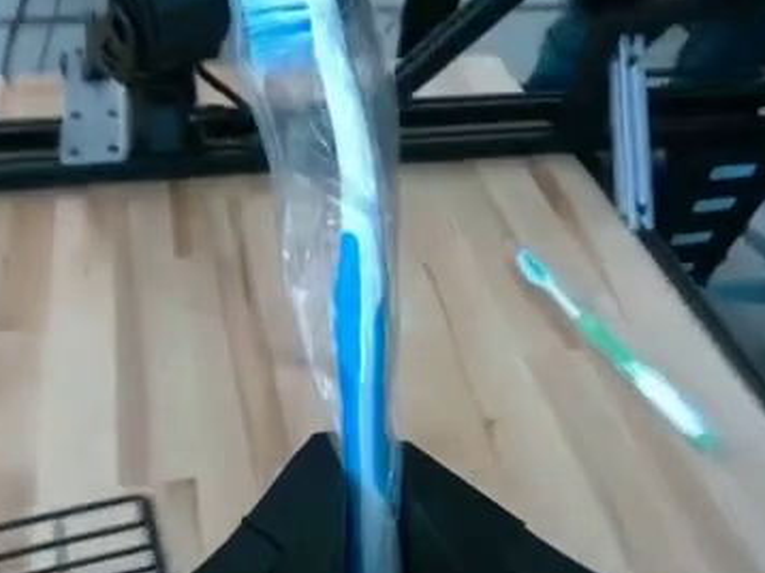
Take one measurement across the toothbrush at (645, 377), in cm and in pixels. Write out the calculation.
Actual size ≈ 18.7 cm
Edge pixels: (519, 251), (714, 446)
Apparent size = √((714 − 519)² + (446 − 251)²) = 276 px
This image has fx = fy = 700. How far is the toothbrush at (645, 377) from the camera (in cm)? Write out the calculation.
Distance from the camera = focal length × actual size / apparent size = 700 × 18.7 / 276 = 47.4 cm
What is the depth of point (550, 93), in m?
0.62
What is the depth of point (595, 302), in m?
0.50
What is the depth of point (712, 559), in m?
0.37
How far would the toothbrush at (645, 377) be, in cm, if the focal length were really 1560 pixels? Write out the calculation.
Distance from the camera = focal length × actual size / apparent size = 1560 × 18.7 / 276 = 105.7 cm
